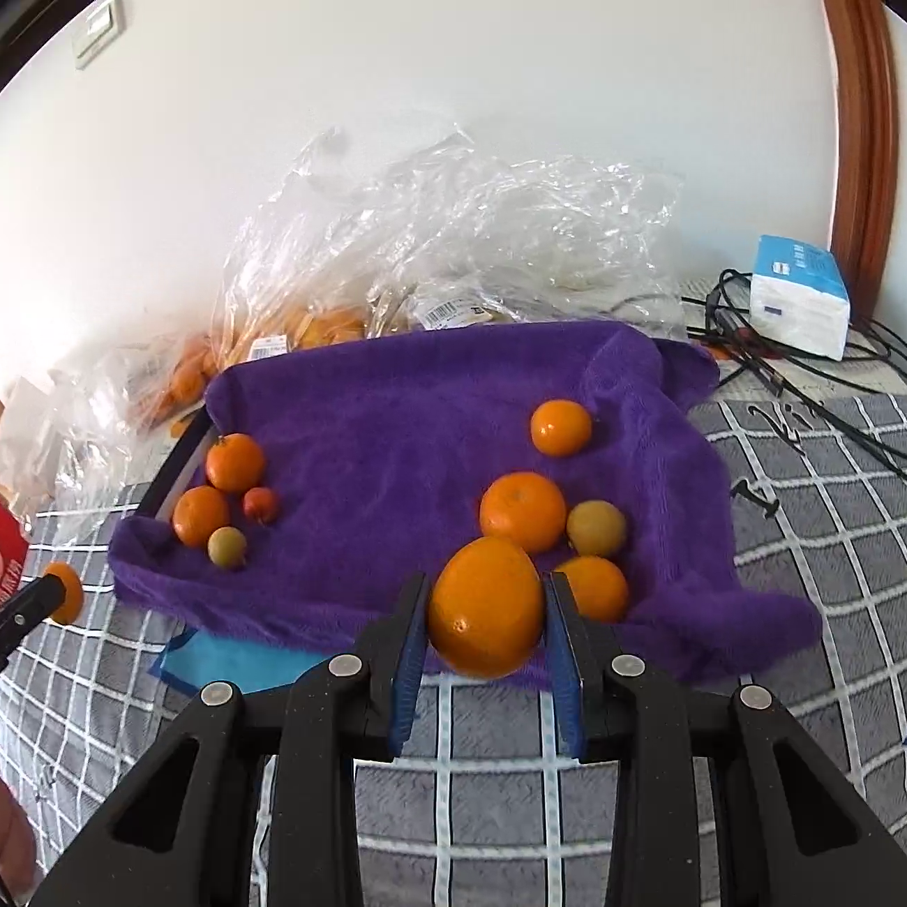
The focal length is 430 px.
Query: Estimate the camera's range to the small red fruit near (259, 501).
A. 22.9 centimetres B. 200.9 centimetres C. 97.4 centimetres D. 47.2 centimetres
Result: A
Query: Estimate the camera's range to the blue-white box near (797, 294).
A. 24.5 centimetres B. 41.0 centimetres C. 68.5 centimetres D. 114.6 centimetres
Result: A
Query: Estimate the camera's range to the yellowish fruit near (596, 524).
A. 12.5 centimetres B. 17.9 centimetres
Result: B
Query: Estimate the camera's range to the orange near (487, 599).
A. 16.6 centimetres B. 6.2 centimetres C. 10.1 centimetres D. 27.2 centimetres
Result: C
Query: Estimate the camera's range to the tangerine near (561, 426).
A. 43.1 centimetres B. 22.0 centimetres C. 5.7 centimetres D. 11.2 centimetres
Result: B
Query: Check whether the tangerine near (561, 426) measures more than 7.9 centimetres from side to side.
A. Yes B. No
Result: B
